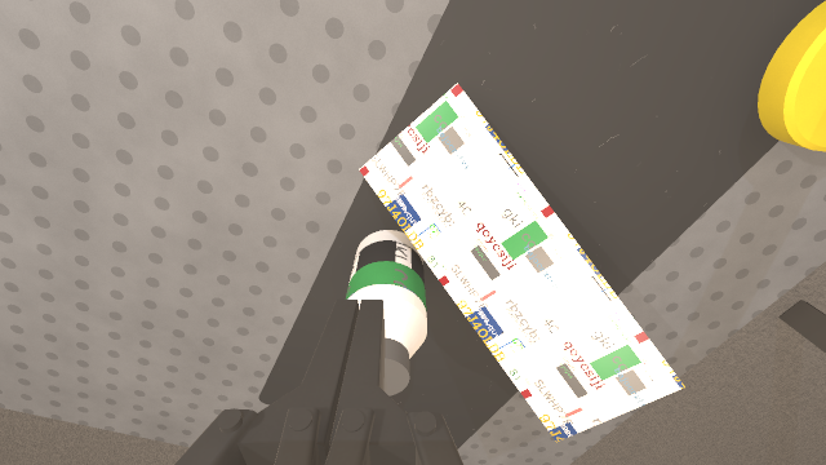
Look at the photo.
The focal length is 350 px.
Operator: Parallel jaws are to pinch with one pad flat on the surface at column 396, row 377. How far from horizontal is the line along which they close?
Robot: 90°
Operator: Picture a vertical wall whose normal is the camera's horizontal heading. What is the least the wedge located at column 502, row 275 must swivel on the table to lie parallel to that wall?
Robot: 50°
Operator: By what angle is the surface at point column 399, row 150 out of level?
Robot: 26°
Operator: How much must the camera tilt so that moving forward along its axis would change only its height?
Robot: 30°
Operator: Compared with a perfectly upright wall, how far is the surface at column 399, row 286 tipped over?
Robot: 0°
